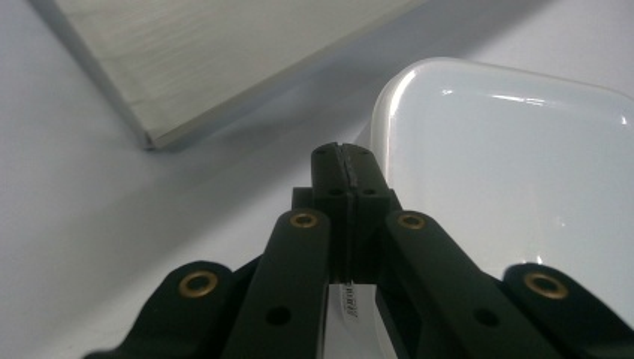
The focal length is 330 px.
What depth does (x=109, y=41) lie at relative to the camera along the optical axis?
0.141 meters

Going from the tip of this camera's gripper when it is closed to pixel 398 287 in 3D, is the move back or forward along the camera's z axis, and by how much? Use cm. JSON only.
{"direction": "back", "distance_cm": 3.5}

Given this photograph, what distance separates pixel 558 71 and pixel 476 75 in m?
0.078

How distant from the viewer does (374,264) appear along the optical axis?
3.38 inches

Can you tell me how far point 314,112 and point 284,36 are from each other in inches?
1.57

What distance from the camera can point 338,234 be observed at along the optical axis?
3.38 inches

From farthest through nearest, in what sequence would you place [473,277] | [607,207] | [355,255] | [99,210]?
[607,207] > [99,210] > [355,255] > [473,277]

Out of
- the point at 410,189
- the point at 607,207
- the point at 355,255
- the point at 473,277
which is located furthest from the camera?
the point at 607,207

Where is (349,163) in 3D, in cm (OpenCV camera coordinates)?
(1.0, -0.5, 10.3)

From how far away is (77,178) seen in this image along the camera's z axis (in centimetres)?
13.6

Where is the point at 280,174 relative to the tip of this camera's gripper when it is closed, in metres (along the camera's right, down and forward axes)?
(-0.022, 0.002, 0.047)

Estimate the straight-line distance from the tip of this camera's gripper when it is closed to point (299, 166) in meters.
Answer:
0.052

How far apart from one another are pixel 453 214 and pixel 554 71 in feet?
0.439

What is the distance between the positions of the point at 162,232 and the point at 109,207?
2.4 centimetres

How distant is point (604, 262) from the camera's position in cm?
18.0

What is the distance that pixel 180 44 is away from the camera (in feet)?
0.482

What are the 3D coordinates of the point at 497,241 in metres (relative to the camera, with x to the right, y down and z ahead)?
(0.094, 0.032, 0.169)

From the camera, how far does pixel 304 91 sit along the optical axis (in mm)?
169

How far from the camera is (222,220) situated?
0.144m

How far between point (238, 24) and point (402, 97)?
0.294 feet

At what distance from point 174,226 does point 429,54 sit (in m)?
0.170

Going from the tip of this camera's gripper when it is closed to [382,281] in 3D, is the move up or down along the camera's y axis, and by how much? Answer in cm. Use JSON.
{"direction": "down", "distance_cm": 3.1}

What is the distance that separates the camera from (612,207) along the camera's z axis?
7.48 inches

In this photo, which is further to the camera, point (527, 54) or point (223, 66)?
point (527, 54)

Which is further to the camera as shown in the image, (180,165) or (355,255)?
(180,165)

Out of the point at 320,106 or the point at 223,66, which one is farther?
the point at 320,106

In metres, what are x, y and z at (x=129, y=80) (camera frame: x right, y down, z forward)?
(-0.080, -0.043, 0.138)
